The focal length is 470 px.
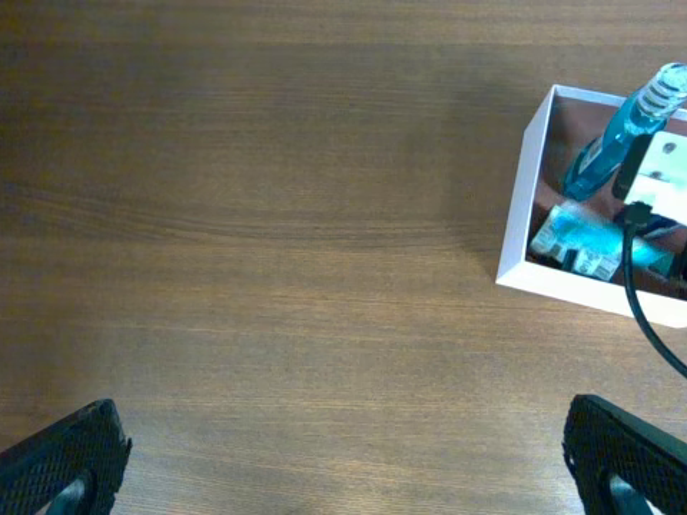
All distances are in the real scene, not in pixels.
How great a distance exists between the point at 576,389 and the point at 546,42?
0.422 metres

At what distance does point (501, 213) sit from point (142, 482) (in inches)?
18.79

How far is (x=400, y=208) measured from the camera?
20.98 inches

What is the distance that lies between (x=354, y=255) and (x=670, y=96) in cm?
32.0

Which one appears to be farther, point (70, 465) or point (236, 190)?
point (236, 190)

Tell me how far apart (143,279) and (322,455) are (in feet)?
0.912

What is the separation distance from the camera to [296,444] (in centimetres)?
47.3

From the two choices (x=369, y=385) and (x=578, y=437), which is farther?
(x=369, y=385)

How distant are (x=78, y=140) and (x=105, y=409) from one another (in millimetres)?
601

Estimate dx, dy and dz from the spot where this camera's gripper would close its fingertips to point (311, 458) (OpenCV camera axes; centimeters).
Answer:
(-3.3, 16.9, 37.3)

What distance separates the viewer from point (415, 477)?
1.498 ft

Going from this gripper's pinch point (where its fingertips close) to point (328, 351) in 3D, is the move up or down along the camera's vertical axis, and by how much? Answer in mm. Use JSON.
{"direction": "down", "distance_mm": 66}

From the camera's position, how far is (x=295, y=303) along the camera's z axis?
0.512 meters

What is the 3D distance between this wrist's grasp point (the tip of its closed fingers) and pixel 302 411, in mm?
408

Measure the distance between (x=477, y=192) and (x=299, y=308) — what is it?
24.1cm

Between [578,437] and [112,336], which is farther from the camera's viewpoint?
[112,336]

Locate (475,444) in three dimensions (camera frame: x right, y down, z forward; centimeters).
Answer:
(13.2, 18.7, 46.0)

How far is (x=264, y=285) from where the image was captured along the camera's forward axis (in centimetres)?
52.0

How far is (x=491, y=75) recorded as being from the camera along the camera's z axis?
1.873 feet

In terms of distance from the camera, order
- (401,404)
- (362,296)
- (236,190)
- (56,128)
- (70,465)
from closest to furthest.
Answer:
1. (70,465)
2. (401,404)
3. (362,296)
4. (236,190)
5. (56,128)

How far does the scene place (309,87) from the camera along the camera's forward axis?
1.916 ft

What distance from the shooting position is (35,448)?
72mm

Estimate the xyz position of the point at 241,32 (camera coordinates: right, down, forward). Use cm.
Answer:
(-13.5, -29.9, 61.6)

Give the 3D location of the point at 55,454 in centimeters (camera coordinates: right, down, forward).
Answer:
(-4.6, 3.2, 7.5)

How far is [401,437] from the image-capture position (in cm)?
46.8

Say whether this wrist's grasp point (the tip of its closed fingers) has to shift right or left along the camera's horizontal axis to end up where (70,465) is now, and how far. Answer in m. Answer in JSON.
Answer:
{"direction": "left", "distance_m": 0.047}

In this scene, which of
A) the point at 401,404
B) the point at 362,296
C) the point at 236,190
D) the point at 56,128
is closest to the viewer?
the point at 401,404
